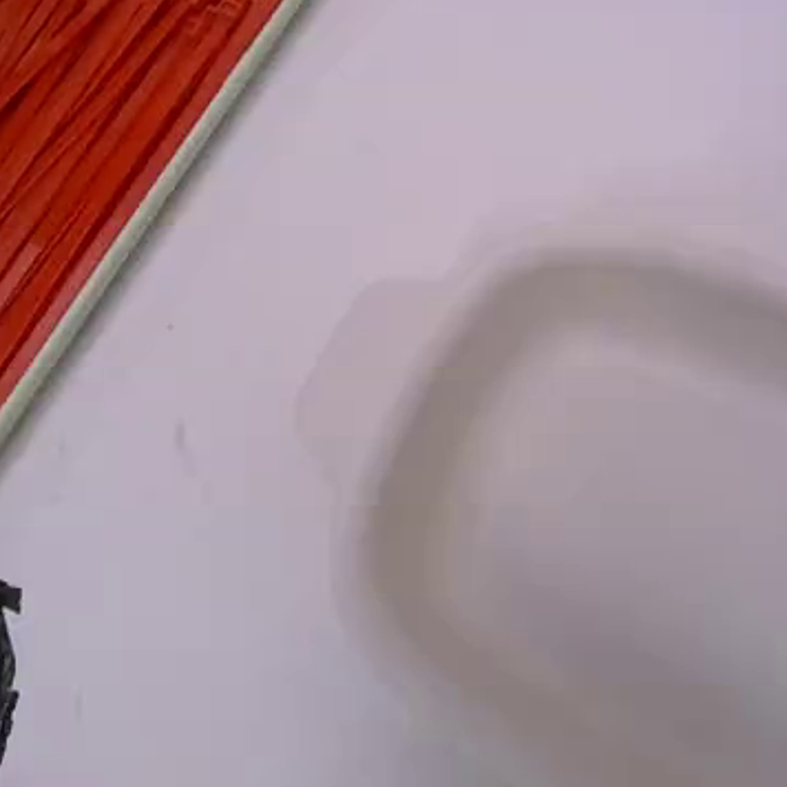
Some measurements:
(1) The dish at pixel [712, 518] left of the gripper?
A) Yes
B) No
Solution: B
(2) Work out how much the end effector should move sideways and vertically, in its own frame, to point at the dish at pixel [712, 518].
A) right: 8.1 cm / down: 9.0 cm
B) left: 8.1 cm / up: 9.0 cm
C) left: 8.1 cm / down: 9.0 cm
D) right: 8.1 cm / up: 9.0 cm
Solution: A
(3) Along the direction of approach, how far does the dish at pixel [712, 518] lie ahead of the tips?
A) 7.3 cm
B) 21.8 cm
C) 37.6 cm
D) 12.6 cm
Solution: D
